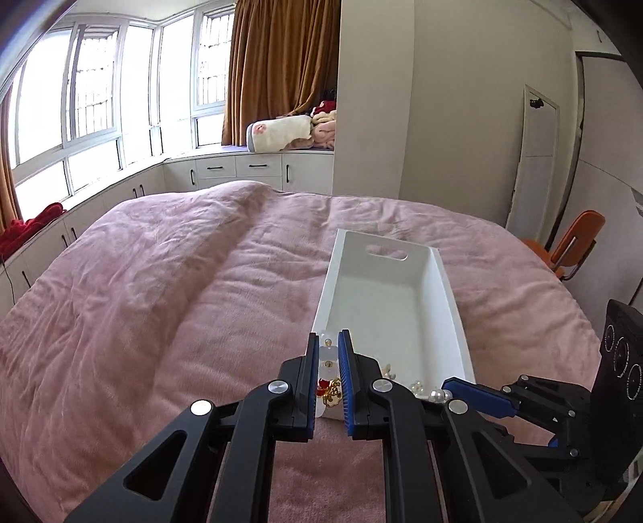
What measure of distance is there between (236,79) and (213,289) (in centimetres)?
208.6

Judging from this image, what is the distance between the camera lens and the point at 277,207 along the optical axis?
2.298 feet

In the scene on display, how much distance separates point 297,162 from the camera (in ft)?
5.028

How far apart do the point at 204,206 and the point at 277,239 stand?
0.874ft

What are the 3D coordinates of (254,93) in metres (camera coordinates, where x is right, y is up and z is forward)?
(-0.581, 1.539, 1.585)

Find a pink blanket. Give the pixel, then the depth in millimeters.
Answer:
(161, 282), 367 millimeters

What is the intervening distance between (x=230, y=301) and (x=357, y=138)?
112.5cm

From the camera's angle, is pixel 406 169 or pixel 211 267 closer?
pixel 211 267

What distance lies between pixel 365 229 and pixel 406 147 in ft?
2.819

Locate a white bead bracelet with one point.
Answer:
(328, 358)

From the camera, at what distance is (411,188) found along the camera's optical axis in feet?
4.315

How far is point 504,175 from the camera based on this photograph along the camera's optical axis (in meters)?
1.166

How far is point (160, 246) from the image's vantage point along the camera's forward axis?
1.508 feet

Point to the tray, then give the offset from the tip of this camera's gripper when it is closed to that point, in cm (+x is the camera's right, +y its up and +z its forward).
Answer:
(450, 298), offset (17.5, 0.6, 17.9)

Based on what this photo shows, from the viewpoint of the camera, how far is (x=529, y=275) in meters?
0.488

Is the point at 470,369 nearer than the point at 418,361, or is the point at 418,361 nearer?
the point at 470,369

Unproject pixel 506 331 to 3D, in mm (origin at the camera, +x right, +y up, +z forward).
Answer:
(336, -99, 358)

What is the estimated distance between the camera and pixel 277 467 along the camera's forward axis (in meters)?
0.207

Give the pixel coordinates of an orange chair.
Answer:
(575,246)

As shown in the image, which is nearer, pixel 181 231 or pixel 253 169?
pixel 181 231

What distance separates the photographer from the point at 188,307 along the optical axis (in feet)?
1.206
